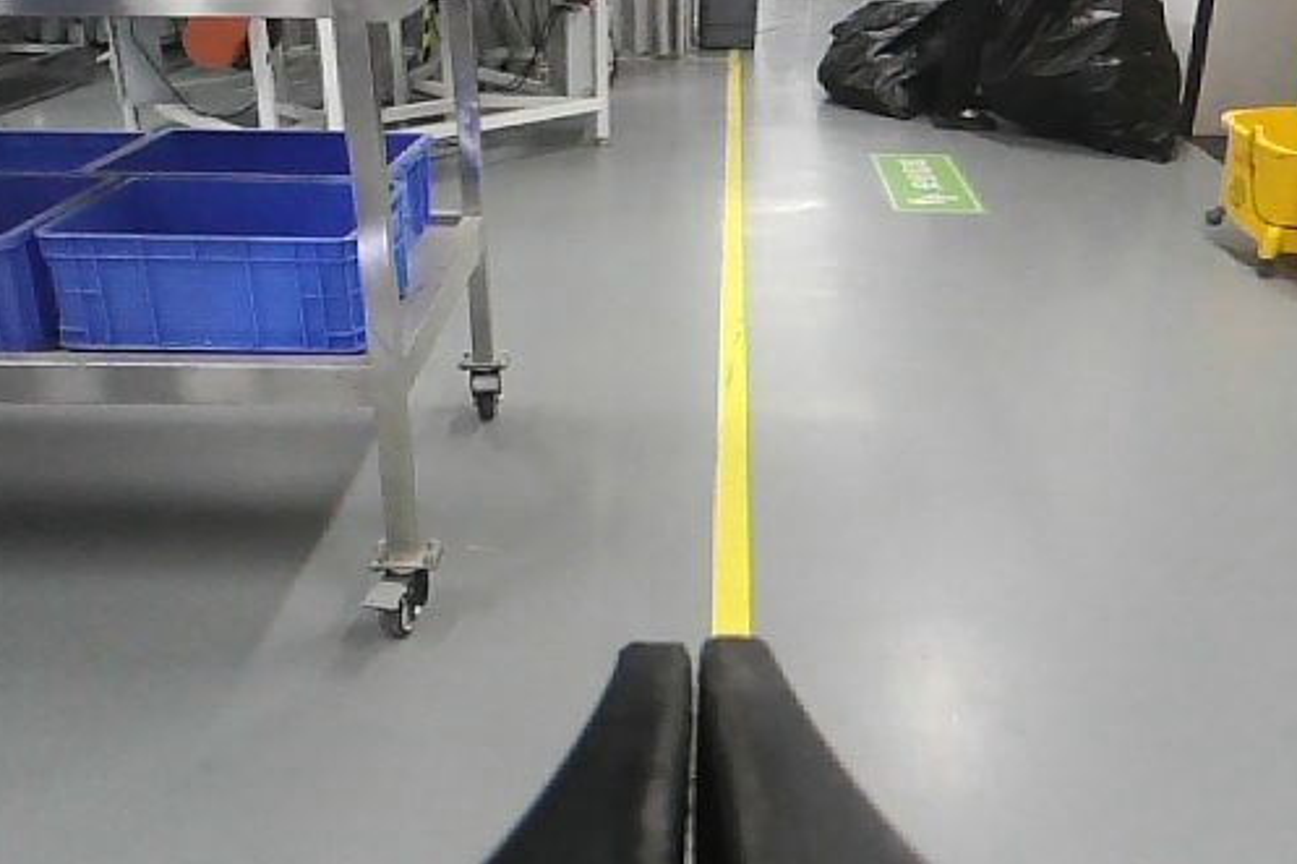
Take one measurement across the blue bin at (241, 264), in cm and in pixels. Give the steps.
Physical size ~ 40.9 cm
Edge pixels: (48, 264), (356, 264)
Apparent size = 356 - 48 = 308 px
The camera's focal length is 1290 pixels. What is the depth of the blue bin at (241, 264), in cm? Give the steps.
Depth = focal length * physical size / apparent size = 1290 * 40.9 / 308 = 171.3 cm
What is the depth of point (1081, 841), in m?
1.452
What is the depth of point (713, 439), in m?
2.418
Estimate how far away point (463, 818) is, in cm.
147.8
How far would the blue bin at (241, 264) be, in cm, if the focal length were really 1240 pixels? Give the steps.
Depth = focal length * physical size / apparent size = 1240 * 40.9 / 308 = 164.7 cm
